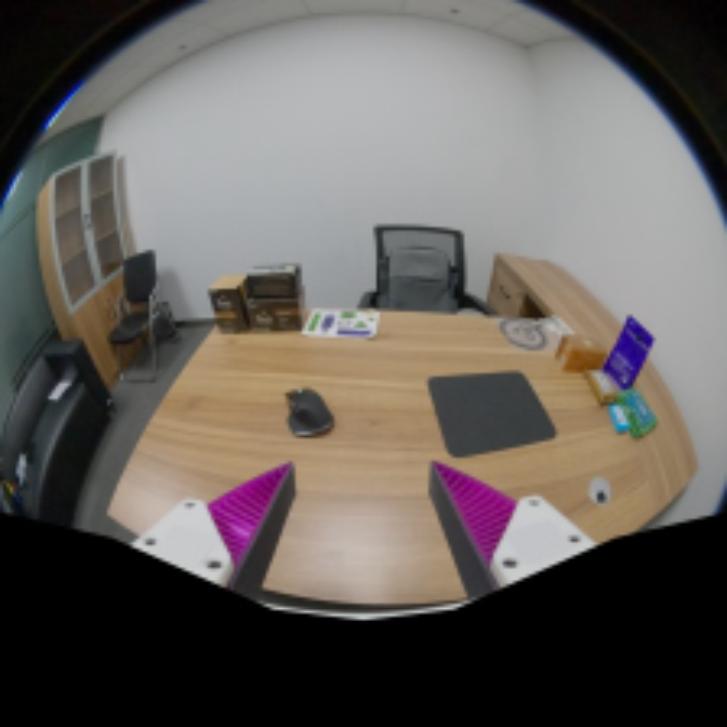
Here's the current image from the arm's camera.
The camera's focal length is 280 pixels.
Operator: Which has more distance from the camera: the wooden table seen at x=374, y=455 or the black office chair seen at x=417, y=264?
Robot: It would be the black office chair.
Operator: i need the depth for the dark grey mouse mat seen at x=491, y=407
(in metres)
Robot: Looks like 0.541 metres.
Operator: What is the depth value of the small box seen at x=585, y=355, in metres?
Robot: Roughly 0.588 metres from the viewpoint.
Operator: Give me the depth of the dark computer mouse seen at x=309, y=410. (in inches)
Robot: Around 19.5 inches.
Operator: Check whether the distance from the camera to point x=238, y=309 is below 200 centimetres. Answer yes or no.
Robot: yes
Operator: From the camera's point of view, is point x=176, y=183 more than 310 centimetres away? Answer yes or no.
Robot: no
